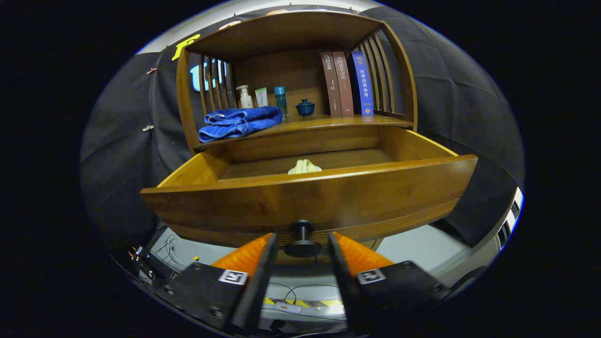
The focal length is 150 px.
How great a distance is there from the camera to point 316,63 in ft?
1.502

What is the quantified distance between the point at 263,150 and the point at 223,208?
0.311 metres

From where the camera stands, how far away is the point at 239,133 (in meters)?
0.295

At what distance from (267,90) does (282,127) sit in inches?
14.22

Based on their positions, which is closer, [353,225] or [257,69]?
[353,225]

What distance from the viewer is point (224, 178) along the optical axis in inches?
15.31

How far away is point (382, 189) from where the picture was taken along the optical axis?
14.7 cm

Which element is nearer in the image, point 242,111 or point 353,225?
point 353,225

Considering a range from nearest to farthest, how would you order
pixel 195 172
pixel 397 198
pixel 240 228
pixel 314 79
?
pixel 397 198
pixel 240 228
pixel 195 172
pixel 314 79

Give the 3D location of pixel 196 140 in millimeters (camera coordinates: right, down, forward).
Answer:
(-270, -101, 307)

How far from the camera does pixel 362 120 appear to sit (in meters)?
0.311

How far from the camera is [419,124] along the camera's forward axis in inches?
25.85

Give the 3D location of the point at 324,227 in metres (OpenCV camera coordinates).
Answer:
(0.025, 0.071, 0.172)

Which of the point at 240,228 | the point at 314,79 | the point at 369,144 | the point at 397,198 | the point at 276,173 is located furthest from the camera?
the point at 314,79

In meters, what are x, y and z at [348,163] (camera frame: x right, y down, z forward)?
(0.112, -0.034, 0.377)

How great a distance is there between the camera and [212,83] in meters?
0.342

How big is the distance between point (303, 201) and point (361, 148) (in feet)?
1.182

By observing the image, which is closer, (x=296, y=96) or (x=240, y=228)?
(x=240, y=228)

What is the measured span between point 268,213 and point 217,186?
0.066 m

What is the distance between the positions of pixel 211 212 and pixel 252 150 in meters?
0.312

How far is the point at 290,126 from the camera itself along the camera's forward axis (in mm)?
335

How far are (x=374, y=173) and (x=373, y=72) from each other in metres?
0.468

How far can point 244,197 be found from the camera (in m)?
0.150
